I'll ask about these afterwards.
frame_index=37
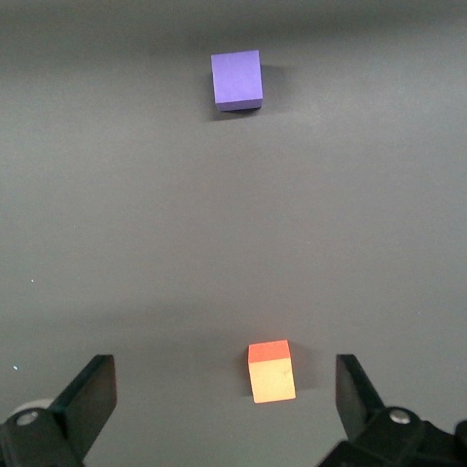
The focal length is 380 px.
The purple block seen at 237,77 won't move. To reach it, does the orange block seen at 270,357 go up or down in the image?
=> Up.
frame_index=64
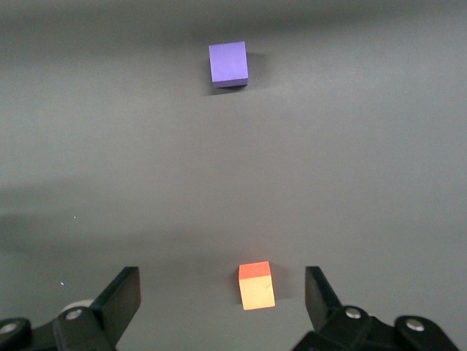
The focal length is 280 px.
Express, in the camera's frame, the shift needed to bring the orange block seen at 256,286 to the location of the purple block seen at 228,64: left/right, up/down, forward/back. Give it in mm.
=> 51 millimeters to the left, 399 millimeters up, 52 millimeters back.
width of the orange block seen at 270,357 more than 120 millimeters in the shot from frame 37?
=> No.
